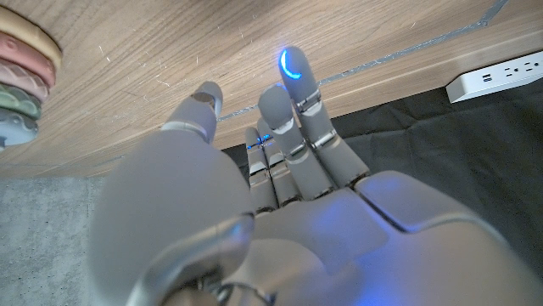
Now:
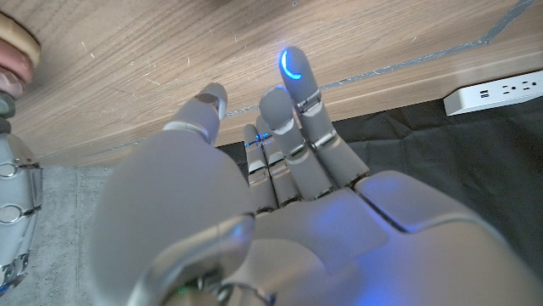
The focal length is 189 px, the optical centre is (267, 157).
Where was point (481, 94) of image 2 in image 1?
[484, 79]
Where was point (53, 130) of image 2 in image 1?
[68, 138]
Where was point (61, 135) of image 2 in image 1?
[74, 144]
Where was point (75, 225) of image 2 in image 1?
[88, 235]
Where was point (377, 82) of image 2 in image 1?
[378, 72]
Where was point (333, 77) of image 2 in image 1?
[335, 69]
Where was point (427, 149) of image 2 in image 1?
[432, 137]
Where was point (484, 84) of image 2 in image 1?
[485, 68]
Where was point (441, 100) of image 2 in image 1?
[444, 88]
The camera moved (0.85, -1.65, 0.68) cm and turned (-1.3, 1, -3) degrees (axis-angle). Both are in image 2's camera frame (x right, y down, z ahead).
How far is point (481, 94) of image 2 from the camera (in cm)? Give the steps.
Match in image 1: (484, 79)
Lens distortion: small, but non-square pixels can throw off triangulation
Estimated depth ≈ 40.5 cm
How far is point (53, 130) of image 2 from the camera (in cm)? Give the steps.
Match in image 1: (68, 138)
Lens distortion: small
With the camera's turn undone = (68, 138) rotated by (1.3, -1, 3) degrees = (62, 123)
Shift in x = 62 − 53 = 9 px, too small to triangulate
Estimated depth ≈ 38.6 cm
